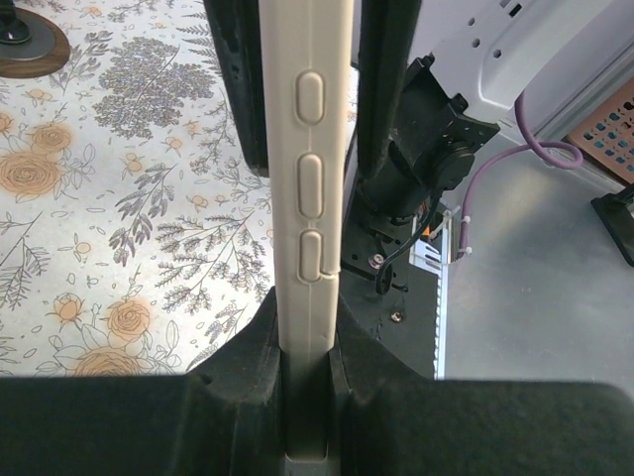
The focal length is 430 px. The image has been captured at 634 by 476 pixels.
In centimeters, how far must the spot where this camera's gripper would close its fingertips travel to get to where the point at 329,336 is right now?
5.9

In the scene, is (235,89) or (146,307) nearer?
(235,89)

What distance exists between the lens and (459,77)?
1.014 ft

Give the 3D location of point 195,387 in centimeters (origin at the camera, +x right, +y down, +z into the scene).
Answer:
(-1.1, 1.4, 3.9)

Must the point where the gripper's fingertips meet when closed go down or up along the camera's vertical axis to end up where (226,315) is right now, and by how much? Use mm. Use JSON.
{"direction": "down", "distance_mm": 38}

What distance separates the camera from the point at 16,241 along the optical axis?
289 millimetres

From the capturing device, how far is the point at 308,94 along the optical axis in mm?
60

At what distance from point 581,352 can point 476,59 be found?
33.3cm

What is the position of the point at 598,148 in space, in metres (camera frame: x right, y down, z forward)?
(0.465, -0.148, 0.700)

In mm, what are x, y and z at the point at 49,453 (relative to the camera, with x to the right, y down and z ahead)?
(-20, 16, 31)

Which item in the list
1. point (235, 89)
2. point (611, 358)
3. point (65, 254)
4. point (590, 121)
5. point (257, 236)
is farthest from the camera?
point (590, 121)

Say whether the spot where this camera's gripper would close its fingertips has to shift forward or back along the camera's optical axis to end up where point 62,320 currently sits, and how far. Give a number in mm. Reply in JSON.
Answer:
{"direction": "forward", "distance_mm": 125}

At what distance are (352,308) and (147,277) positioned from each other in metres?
0.17

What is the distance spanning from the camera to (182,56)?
466 mm

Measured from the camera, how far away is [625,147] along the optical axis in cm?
67.9

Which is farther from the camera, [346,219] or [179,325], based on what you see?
[346,219]

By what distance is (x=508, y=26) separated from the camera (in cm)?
28.1

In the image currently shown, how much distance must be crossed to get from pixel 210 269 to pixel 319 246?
27.4 cm

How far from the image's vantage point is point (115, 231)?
32.2cm

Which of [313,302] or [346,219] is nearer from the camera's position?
[313,302]

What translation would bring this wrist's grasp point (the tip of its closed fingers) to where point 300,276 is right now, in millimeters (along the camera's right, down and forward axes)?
(0, -13, -69)

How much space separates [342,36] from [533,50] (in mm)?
285

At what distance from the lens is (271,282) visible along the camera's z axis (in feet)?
1.15

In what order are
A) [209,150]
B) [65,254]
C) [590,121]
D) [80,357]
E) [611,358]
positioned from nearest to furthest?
[80,357] < [65,254] < [209,150] < [611,358] < [590,121]

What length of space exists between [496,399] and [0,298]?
0.32 meters

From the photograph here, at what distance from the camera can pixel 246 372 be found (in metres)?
0.08

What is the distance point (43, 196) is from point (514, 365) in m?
0.43
